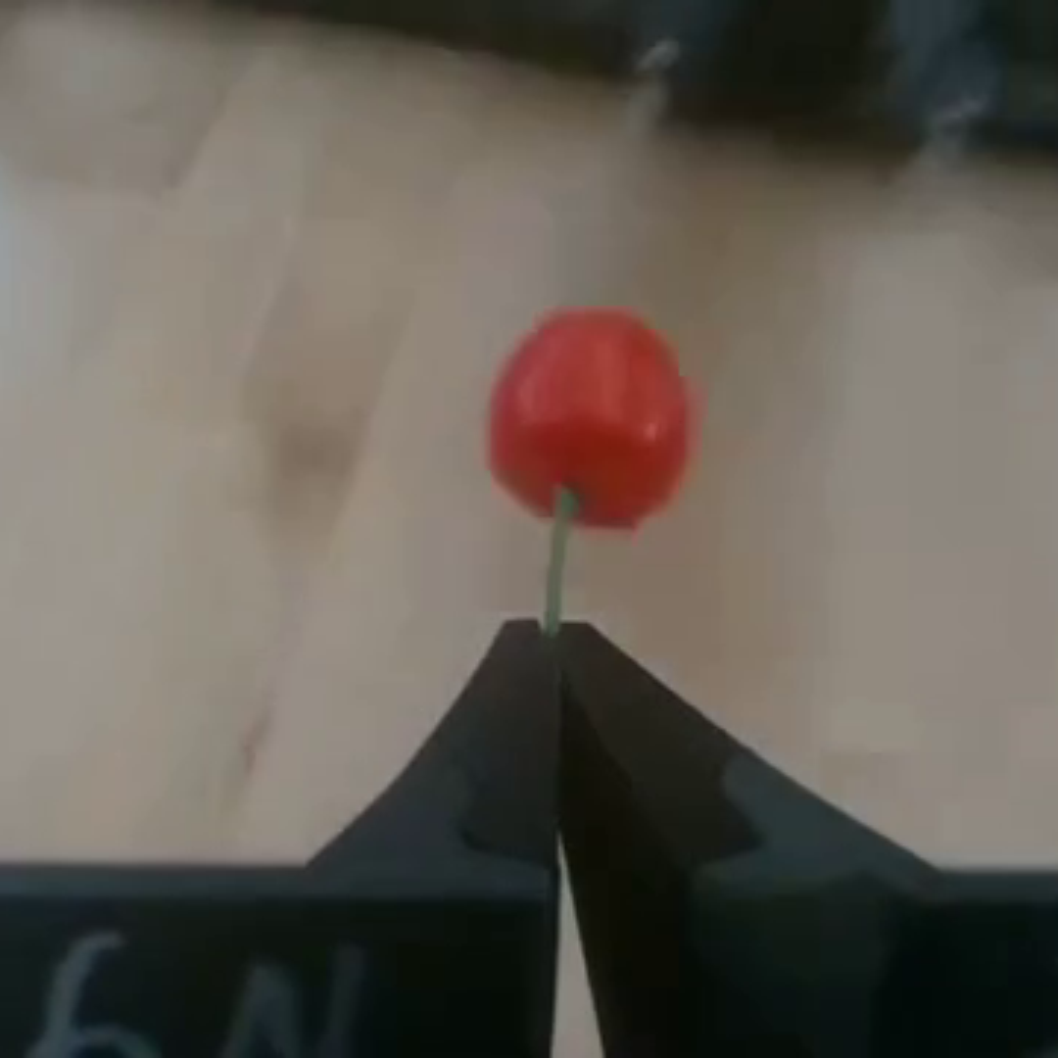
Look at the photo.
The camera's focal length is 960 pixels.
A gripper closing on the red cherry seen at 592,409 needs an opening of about 0.024 metres.
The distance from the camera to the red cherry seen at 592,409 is 0.109 metres.
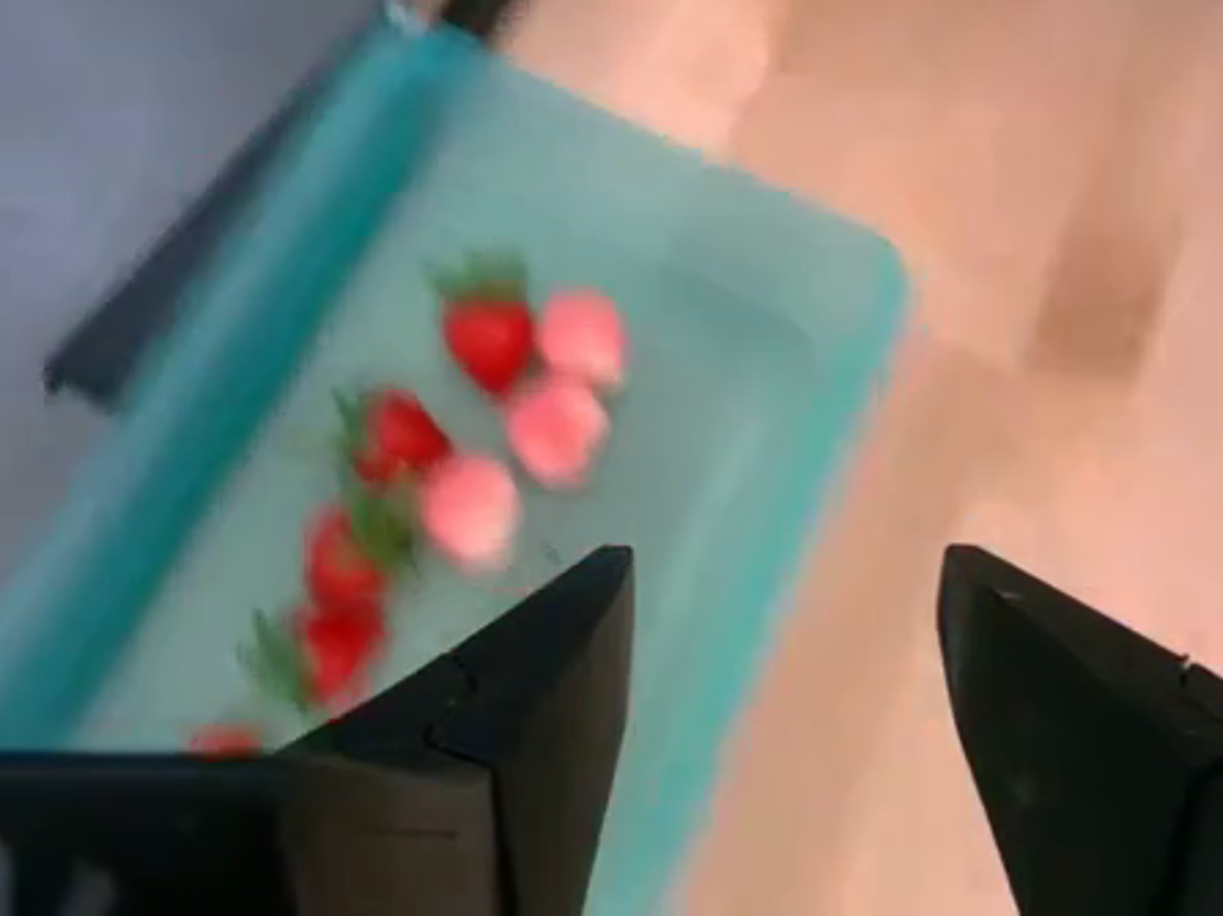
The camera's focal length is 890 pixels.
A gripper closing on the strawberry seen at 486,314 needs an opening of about 0.030 metres.
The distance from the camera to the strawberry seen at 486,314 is 0.295 metres.
